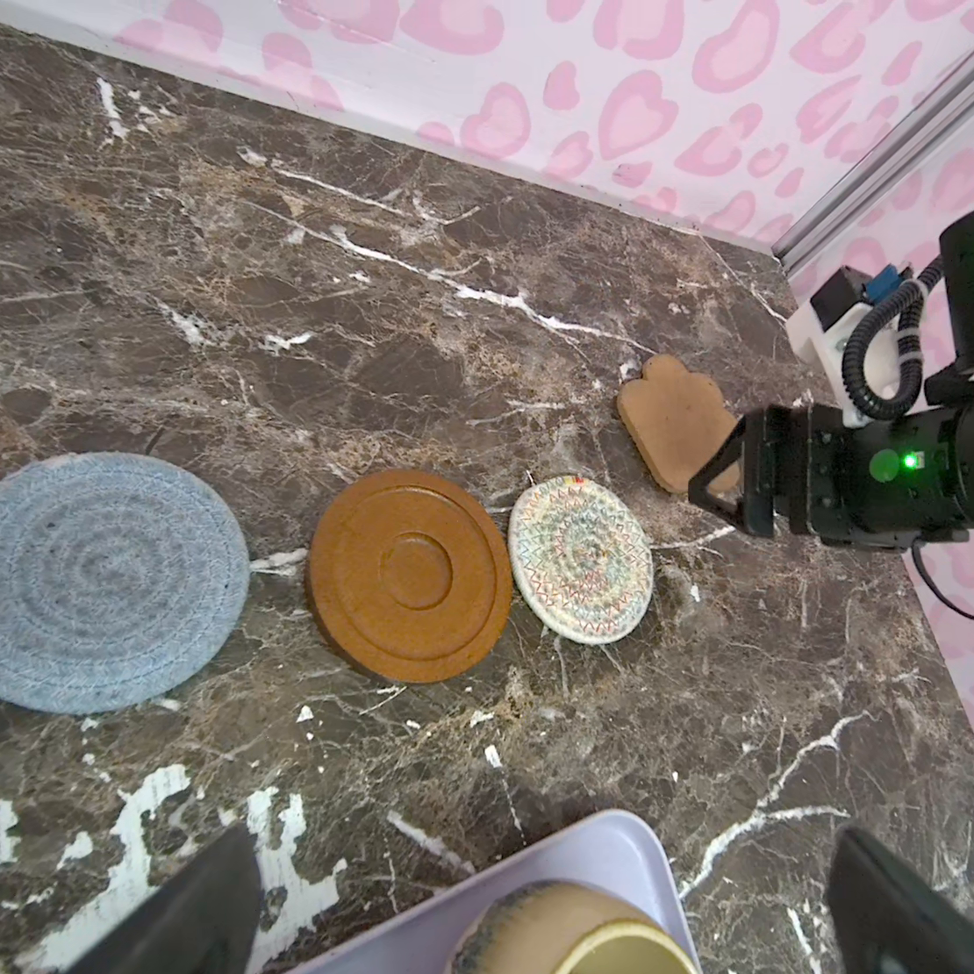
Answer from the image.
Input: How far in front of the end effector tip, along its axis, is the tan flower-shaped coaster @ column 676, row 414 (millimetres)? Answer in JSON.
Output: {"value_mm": 400}
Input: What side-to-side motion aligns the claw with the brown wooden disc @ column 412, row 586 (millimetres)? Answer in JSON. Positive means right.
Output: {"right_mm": -64}
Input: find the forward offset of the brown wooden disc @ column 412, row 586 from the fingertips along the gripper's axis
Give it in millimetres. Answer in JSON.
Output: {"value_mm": 203}
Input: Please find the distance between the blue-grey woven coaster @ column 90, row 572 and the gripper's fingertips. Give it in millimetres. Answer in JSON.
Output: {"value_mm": 239}
